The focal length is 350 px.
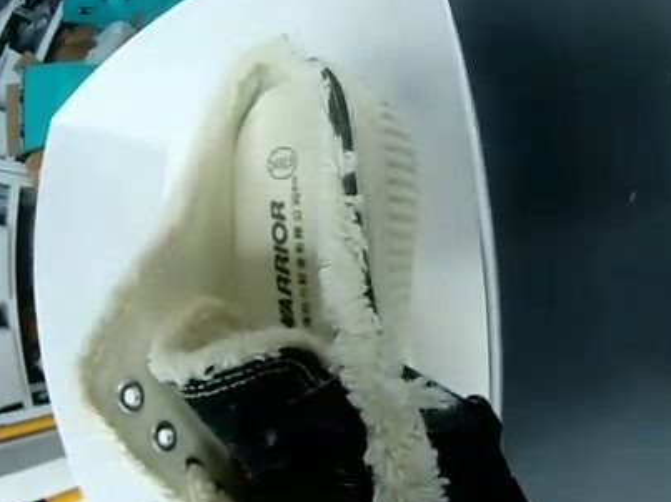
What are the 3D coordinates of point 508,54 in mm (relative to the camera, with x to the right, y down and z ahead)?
(115, -136, 192)

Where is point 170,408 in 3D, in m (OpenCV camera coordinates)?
(-0.046, 0.042, 0.081)

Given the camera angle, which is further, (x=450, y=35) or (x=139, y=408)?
(x=450, y=35)

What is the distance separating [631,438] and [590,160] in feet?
0.619

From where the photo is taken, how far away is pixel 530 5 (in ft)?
0.601

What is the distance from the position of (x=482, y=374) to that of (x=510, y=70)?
201 millimetres

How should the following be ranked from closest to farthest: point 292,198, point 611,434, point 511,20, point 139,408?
point 139,408, point 292,198, point 611,434, point 511,20

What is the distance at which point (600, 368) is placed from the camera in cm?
16.1

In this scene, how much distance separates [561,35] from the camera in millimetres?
174

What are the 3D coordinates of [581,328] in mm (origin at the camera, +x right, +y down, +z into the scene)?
(144, 48, 168)

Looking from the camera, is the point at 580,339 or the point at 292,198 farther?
the point at 580,339

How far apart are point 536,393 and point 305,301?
0.168 meters

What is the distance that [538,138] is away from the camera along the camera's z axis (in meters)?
0.184

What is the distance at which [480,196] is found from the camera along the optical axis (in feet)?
0.651

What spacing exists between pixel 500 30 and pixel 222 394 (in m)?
0.265

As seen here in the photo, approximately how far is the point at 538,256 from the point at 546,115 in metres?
0.092

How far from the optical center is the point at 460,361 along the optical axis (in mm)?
199

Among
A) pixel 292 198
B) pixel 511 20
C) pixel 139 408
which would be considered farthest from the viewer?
pixel 511 20

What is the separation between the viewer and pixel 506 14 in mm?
191

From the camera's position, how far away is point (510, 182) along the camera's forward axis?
191 millimetres

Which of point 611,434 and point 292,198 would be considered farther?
point 611,434

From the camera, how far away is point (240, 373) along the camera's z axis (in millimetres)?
77

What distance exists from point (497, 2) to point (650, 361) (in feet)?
0.907
